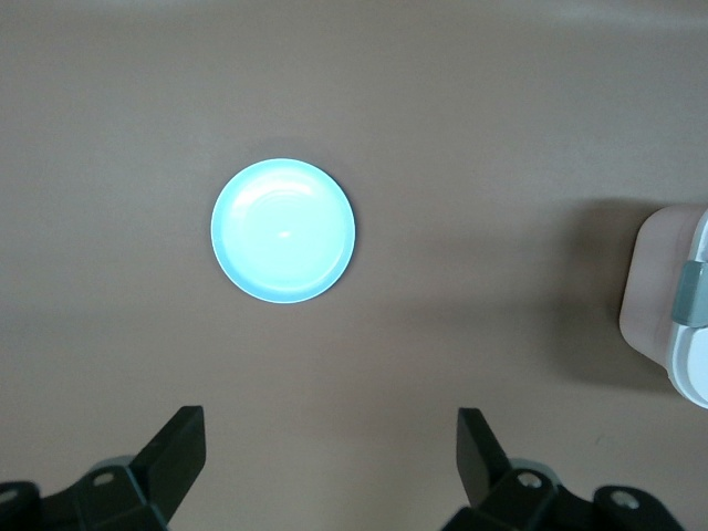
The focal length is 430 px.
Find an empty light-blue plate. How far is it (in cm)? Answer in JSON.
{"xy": [284, 230], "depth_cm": 56.6}
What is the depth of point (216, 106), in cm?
55.0
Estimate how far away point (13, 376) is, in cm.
60.3
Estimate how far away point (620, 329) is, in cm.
58.2
